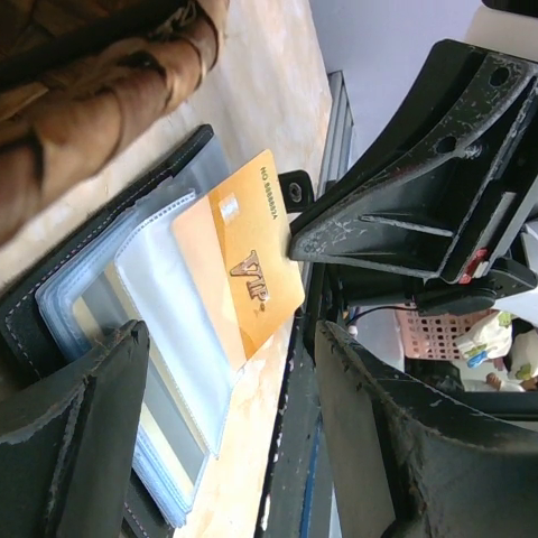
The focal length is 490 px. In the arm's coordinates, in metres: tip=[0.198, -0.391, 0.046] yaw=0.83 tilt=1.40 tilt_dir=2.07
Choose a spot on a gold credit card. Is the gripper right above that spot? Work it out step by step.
Gold credit card: pixel (251, 224)
Spot straight below the gripper: (161, 338)
Gap right in the image ~ 0.033 m
Gap up in the image ~ 0.051 m
Image right, in the arm's axes = (cos(yaw), sin(yaw)) = (cos(0.83), sin(0.83)) = (0.675, 0.738)
Image up, in the arm's axes = (-sin(yaw), cos(yaw)) = (-0.738, 0.675)
Move = gap right * image right + gap up * image up = 0.033 * (0.675, 0.738) + 0.051 * (-0.738, 0.675) = (-0.015, 0.059) m
Goal = tip + move = (0.198, -0.391) + (-0.015, 0.059) = (0.183, -0.332) m
Distance to move = sqrt((-0.015)**2 + 0.059**2) = 0.061 m
Lined up (within 0.02 m)? 0.061 >= 0.02, so no
